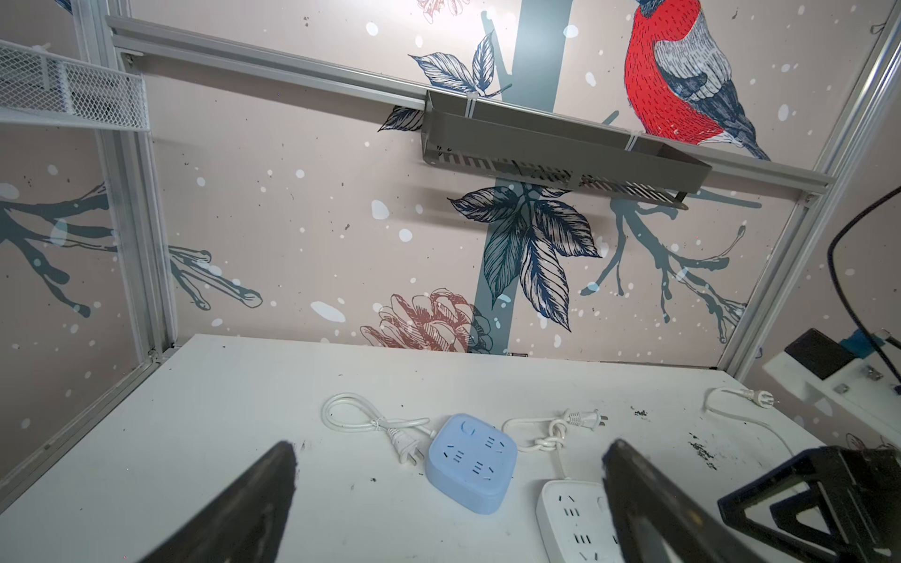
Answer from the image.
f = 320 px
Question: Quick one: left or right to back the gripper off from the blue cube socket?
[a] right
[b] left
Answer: b

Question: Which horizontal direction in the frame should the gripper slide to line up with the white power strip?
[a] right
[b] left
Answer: a

